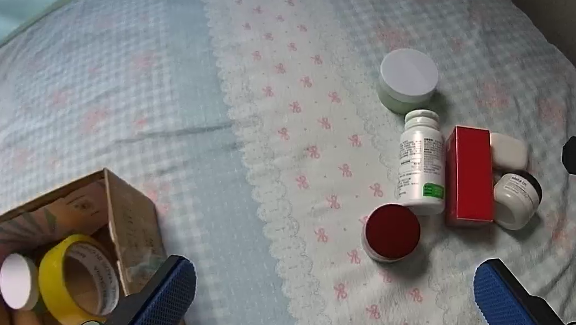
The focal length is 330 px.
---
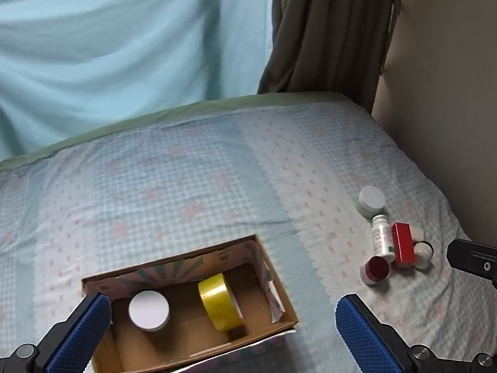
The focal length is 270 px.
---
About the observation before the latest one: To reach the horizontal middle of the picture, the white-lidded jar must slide left.
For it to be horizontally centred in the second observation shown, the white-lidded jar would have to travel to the right.
